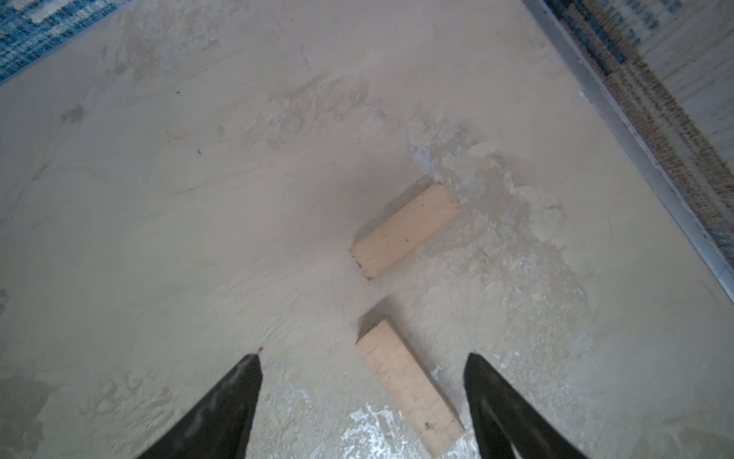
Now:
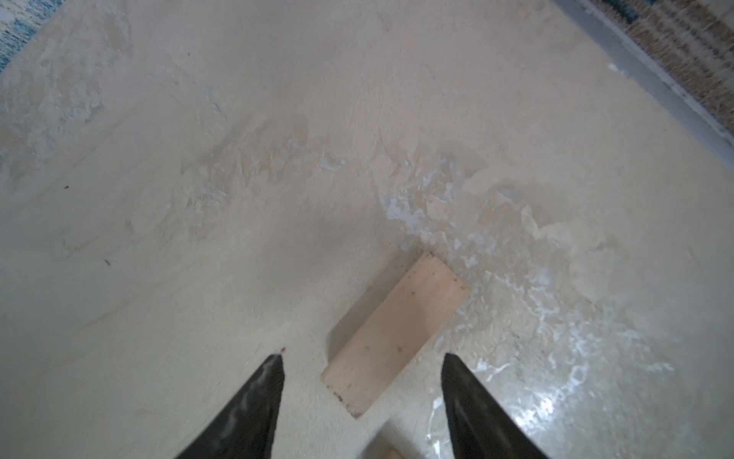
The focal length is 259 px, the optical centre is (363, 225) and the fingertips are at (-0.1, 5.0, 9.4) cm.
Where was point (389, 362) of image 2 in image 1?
[398, 247]
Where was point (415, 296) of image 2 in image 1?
[424, 208]
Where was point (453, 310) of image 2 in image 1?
[447, 225]
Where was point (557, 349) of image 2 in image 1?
[511, 268]
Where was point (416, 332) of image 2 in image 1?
[420, 231]
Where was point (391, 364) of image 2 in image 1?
[399, 248]
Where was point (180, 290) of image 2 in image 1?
[251, 181]
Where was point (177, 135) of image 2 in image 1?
[271, 73]
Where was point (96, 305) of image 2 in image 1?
[184, 180]
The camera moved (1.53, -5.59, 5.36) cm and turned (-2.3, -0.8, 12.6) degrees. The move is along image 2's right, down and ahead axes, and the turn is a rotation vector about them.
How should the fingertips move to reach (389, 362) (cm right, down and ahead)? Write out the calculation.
Same point in image 1: (398, 247)
Lens distortion: small
With the camera's turn undone = (398, 247) rotated by (2.3, 0.8, -12.6) degrees = (404, 228)
Shift in y = 228 - 362 = -134 px
Pixels from centre = 228 - 225 = 3 px
Depth = (focal length * move down - pixels from centre * move ahead) / shift = (259 * (-5.59) - 3 * 5.36) / (-134) = (-1447.81 - 16.08) / (-134) = -1463.89 / (-134) = 10.9 cm
Right of the camera ≈ 1.1 cm
Down from the camera ≈ 5.4 cm
From the fingertips = (right, down, depth) - fingertips = (1.1, 5.4, 10.9) - (-0.1, 5.0, 9.4) = (1.2, 0.4, 1.5) cm
Is that point where the fingertips would close? maybe
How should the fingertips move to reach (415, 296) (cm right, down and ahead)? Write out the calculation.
Same point in image 1: (424, 208)
Lens distortion: small
With the camera's turn undone = (424, 208) rotated by (2.3, 0.8, -12.6) degrees = (422, 184)
Shift in y = 184 - 296 = -112 px
Pixels from centre = 184 - 225 = -41 px
Depth = (focal length * move down - pixels from centre * move ahead) / shift = (259 * (-5.59) - (-41) * 5.36) / (-112) = (-1447.81 - (-219.76)) / (-112) = -1228.05 / (-112) = 11.0 cm
Right of the camera ≈ 2.2 cm
Down from the camera ≈ 2.8 cm
From the fingertips = (right, down, depth) - fingertips = (2.2, 2.8, 11.0) - (-0.1, 5.0, 9.4) = (2.3, -2.2, 1.6) cm
Is that point where the fingertips would close? no
